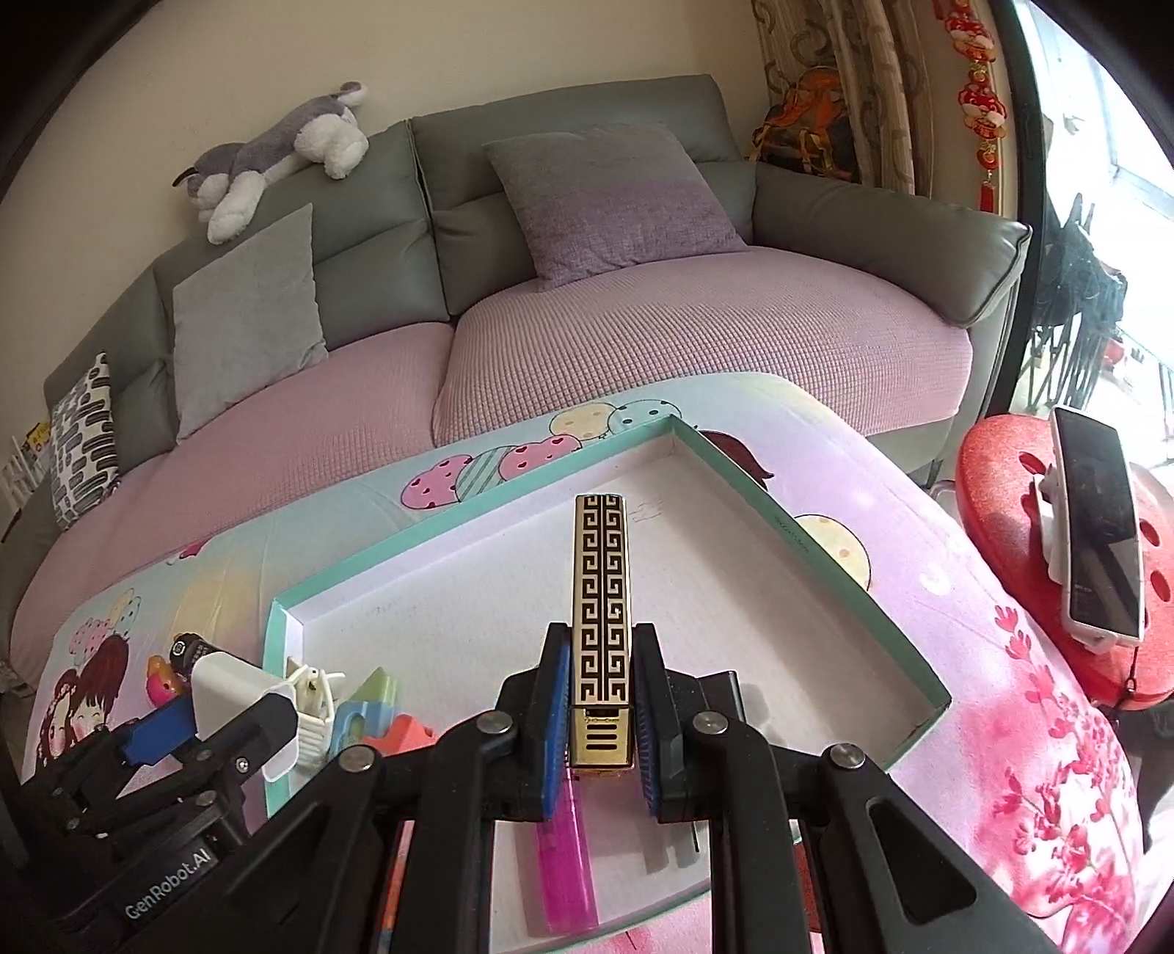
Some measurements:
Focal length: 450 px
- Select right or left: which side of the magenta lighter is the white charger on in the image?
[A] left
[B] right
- A
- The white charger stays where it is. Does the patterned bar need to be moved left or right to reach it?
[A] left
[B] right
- A
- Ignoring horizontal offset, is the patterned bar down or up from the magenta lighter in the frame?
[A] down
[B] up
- B
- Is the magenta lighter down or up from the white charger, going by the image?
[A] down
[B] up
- A
